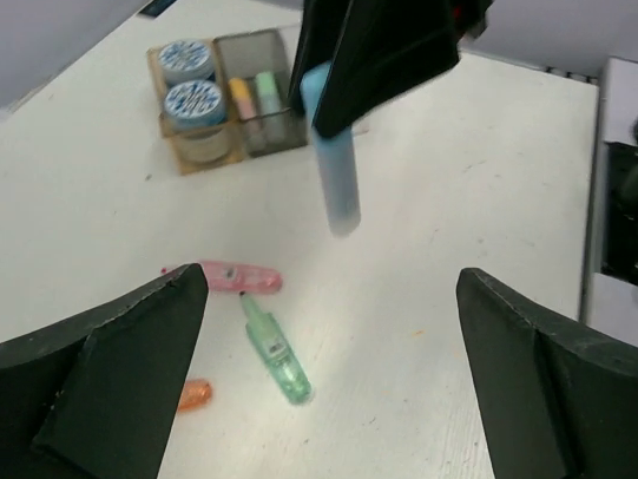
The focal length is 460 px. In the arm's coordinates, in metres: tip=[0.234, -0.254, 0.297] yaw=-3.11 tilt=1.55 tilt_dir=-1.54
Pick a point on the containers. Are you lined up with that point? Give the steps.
Containers: pixel (228, 128)
Where the gripper would land if it went straight down: (331, 460)
Error right in the picture ~ -0.119 m
Error up in the picture ~ 0.311 m
Picture right, in the arm's axes = (cos(yaw), sin(yaw)) = (cos(-3.11), sin(-3.11)) = (-1.000, -0.032)
Picture up, in the arm's axes = (-sin(yaw), cos(yaw)) = (0.032, -1.000)
Move = error right * picture right + error up * picture up = -0.119 * (-1.000, -0.032) + 0.311 * (0.032, -1.000) = (0.129, -0.307) m
Target = tip + move = (0.234, -0.254) + (0.129, -0.307) = (0.363, -0.561) m
Distance to move = sqrt(0.129**2 + (-0.307)**2) = 0.333 m
Lined up (within 0.02 m)? 0.333 >= 0.02, so no
